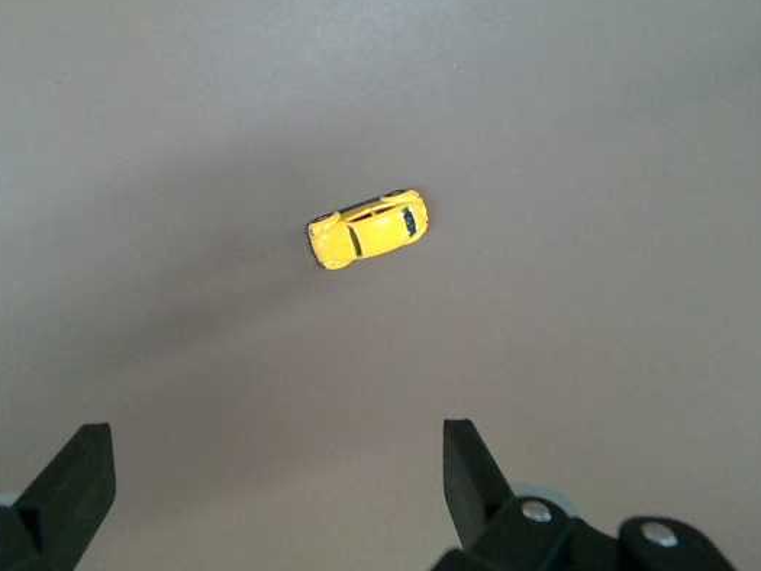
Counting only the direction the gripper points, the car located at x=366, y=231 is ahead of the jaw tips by 0.324 m.
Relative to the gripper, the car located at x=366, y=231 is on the right.
